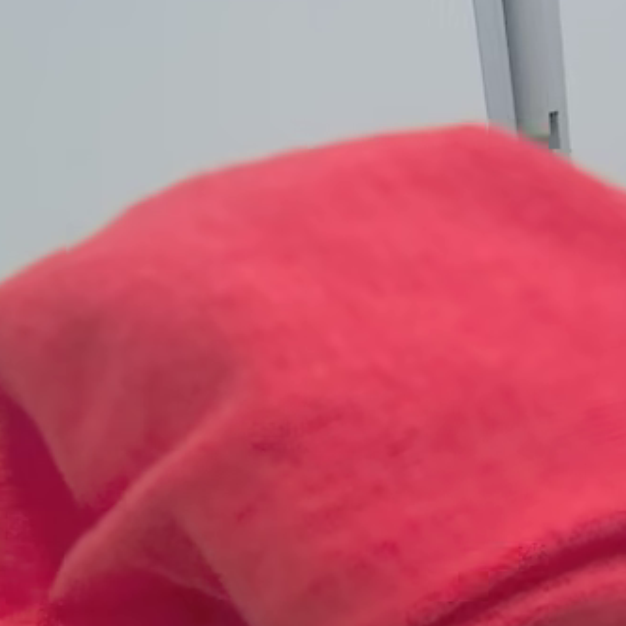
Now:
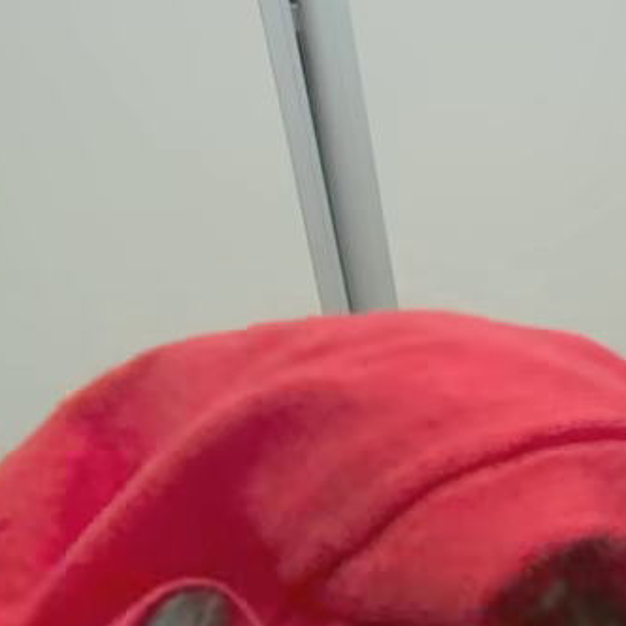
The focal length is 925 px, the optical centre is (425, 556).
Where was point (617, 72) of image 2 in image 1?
out of view
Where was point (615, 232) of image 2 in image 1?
out of view
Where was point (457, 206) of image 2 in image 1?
out of view
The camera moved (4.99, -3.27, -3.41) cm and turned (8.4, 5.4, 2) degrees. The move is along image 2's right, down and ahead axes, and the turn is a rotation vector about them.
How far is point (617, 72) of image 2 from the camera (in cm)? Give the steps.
Match in image 1: out of view, so can't triangulate
Estimated depth: about 88.5 cm
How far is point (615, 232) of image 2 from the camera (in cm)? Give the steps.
Match in image 1: out of view, so can't triangulate
Estimated depth: about 93.6 cm
